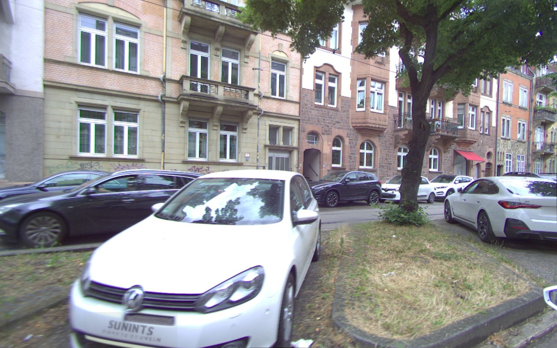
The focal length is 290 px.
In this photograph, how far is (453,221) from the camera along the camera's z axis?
880 cm

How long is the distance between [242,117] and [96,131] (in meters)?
6.65

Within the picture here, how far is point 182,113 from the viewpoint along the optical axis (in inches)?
536

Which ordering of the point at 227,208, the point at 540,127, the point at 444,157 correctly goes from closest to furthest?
the point at 227,208 → the point at 444,157 → the point at 540,127

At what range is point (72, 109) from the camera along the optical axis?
38.6ft

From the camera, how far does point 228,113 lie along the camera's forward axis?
48.8 ft

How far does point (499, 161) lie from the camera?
97.6ft

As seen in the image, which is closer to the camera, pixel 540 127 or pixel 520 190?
pixel 520 190

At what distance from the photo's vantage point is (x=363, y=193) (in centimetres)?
1393

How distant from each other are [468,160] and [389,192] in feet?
54.9

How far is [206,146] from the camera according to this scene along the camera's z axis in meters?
14.5

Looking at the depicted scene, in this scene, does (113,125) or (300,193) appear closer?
(300,193)

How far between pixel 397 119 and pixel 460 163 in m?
8.76

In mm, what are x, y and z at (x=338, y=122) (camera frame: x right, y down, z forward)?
(3843, -3393, 18810)

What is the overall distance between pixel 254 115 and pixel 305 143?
3763 millimetres

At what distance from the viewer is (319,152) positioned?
18165 mm

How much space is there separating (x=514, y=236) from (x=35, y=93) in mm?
16064

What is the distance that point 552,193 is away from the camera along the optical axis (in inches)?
215

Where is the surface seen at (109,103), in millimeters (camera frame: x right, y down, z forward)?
(-7419, -3029, 12354)

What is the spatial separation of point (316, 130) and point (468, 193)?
37.1 feet

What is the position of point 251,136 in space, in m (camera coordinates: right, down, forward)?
(-1.58, -2.07, 15.54)

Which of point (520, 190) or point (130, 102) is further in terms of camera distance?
point (130, 102)

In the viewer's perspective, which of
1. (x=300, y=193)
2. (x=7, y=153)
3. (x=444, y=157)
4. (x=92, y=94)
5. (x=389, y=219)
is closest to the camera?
(x=300, y=193)
